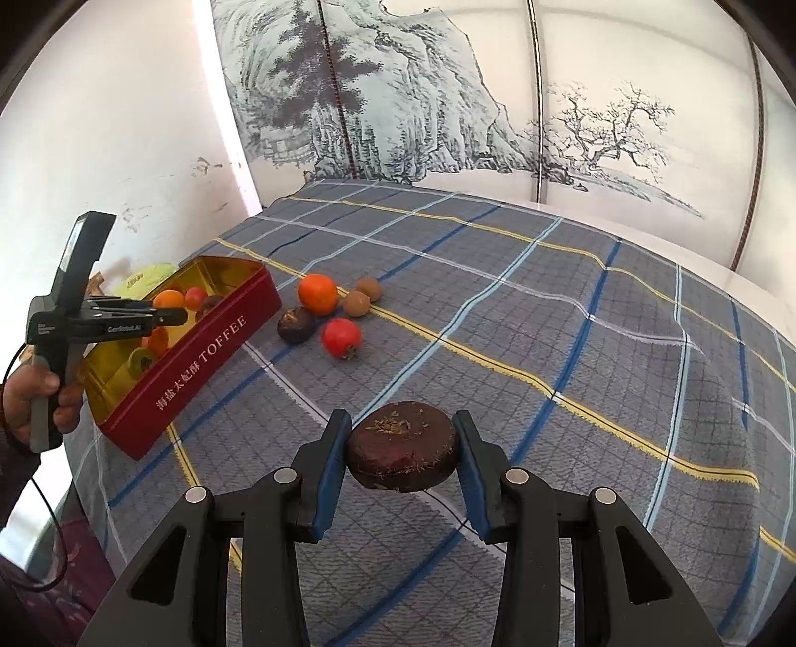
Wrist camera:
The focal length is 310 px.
If you cropped rows off the top of the photo one at a time, which of the dark brown fruit at 404,448 or the red fruit at 341,338 would disappear first?
a. the dark brown fruit
b. the red fruit
Answer: b
Suppose we store range-from-camera for the red fruit at 341,338 and the dark brown fruit at 404,448. Which gets the minimum of the two ranges, the red fruit at 341,338 or the dark brown fruit at 404,448?
a. the dark brown fruit
b. the red fruit
Answer: a
If the robot must leave behind whichever item appears nearer the bottom of the photo, which of the dark brown fruit at 404,448 or the red fruit at 341,338 does it take?
a. the dark brown fruit
b. the red fruit
Answer: b
